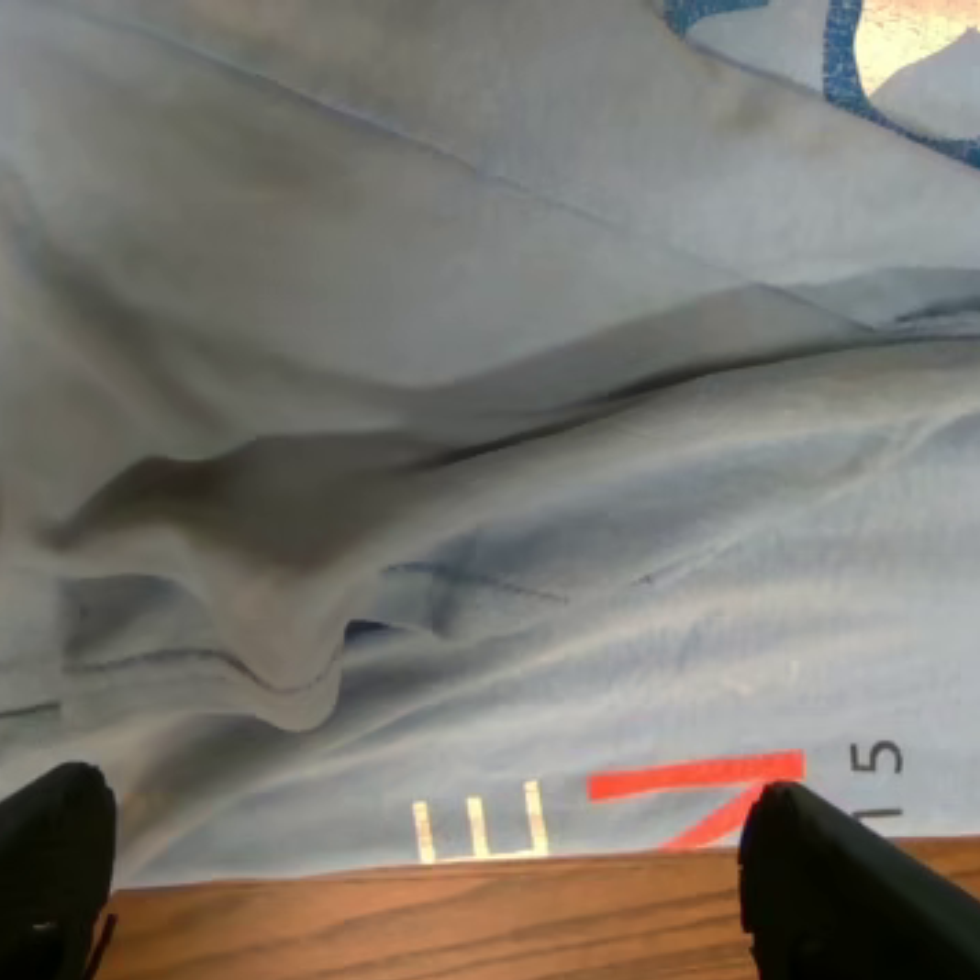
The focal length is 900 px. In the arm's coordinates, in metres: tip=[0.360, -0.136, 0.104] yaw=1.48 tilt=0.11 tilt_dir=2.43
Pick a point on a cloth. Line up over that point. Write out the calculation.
Cloth: at (491, 444)
Where the gripper would land: (400, 492)
Error right in the picture ≈ 0.019 m
Error up in the picture ≈ 0.009 m
Picture right, in the arm's axes = (cos(yaw), sin(yaw)) = (cos(1.48), sin(1.48)) = (0.091, 0.996)
Picture up, in the arm's axes = (-sin(yaw), cos(yaw)) = (-0.996, 0.091)
Move = error right × picture right + error up × picture up = 0.019 × (0.091, 0.996) + 0.009 × (-0.996, 0.091) = (-0.007, 0.020) m
Target = tip + move = (0.360, -0.136) + (-0.007, 0.020) = (0.353, -0.116) m
Length of the move = √((-0.007)² + 0.020²) = 0.021 m
Lined up before moving (within 0.02 m)? 0.021 ≥ 0.02, so no
